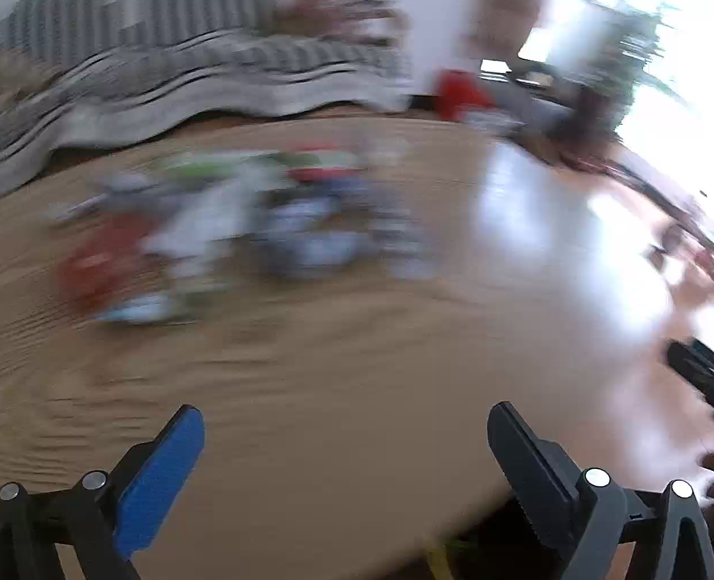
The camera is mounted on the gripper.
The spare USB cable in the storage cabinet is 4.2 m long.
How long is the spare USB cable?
4.2 m
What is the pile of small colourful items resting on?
the wooden table
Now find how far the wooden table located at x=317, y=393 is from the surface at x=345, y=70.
104.5 centimeters
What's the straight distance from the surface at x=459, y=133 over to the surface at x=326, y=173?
39.9 centimeters
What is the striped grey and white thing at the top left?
It looks like a sofa or bed with a striped fabric cover.
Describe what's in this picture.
A blurry view past two dark gripper fingers of a wooden table with a pile of colourful small items, with striped fabric-covered furniture behind it and bright light from the right.
